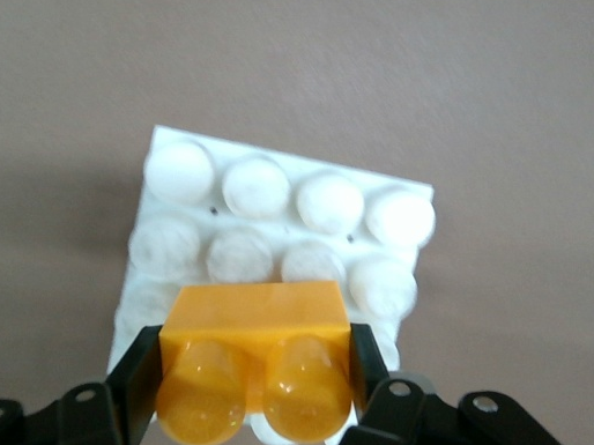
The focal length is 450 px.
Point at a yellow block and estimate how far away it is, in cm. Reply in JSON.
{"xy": [247, 348], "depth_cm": 14.3}
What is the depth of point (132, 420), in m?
0.123
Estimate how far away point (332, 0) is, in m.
0.200
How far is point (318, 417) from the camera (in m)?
0.129
